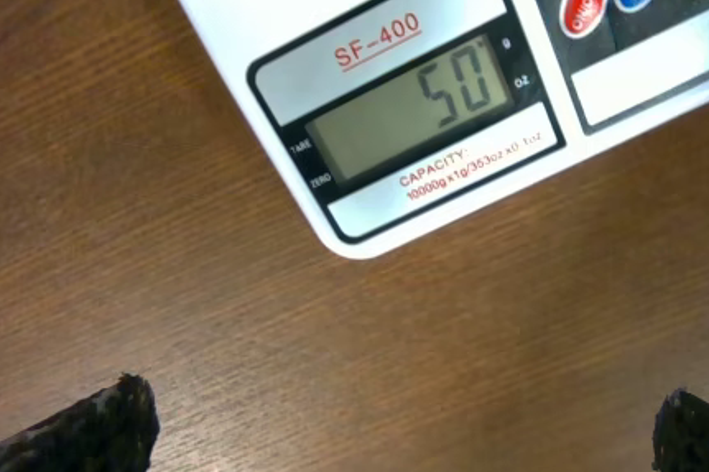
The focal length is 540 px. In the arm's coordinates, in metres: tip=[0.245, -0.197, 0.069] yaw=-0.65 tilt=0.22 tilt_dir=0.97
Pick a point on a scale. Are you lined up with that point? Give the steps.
Scale: pixel (441, 61)
Where the gripper would land: (417, 274)
Offset right in the picture ≈ 0.006 m
Offset up in the picture ≈ 0.065 m
Picture right, in the arm's axes = (cos(yaw), sin(yaw)) = (cos(-0.65), sin(-0.65)) = (0.796, -0.605)
Picture up, in the arm's axes = (-sin(yaw), cos(yaw)) = (0.605, 0.796)
Move = offset right × picture right + offset up × picture up = 0.006 × (0.796, -0.605) + 0.065 × (0.605, 0.796) = (0.044, 0.048) m
New position = tip + move = (0.245, -0.197) + (0.044, 0.048) = (0.289, -0.149) m
Distance to move = √(0.044² + 0.048²) = 0.065 m
Lined up (within 0.02 m)? 0.065 ≥ 0.02, so no
